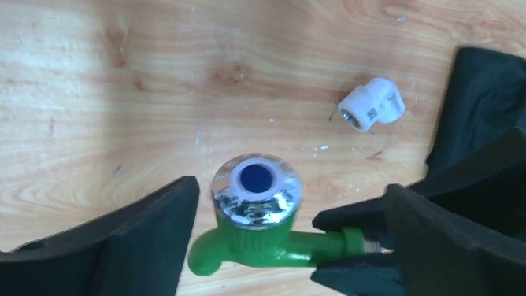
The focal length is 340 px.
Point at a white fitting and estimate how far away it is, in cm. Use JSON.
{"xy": [372, 105], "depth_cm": 31.7}
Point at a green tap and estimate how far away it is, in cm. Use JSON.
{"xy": [253, 239], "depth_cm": 15.7}
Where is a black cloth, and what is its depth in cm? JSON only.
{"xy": [506, 88], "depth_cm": 44.5}
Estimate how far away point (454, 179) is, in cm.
18.0
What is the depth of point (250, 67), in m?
0.29
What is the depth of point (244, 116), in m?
0.30
